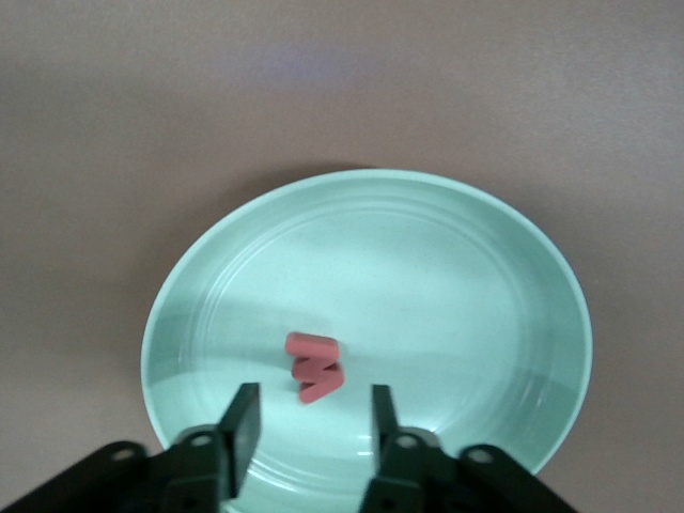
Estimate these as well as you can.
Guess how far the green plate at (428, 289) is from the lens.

0.189m.

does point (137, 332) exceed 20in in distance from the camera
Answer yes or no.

No.

